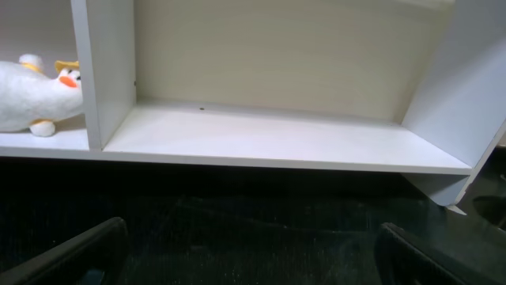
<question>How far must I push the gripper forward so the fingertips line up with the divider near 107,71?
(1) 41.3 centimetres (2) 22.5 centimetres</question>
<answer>(2) 22.5 centimetres</answer>
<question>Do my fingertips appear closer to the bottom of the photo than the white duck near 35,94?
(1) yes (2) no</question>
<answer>(1) yes</answer>
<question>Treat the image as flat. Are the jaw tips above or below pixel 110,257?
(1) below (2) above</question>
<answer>(2) above</answer>
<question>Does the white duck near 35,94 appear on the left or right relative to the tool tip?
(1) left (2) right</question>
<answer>(1) left</answer>
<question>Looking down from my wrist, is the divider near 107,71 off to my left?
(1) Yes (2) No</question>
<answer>(1) Yes</answer>
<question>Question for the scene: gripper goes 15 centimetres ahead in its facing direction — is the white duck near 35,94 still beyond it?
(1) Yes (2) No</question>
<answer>(1) Yes</answer>
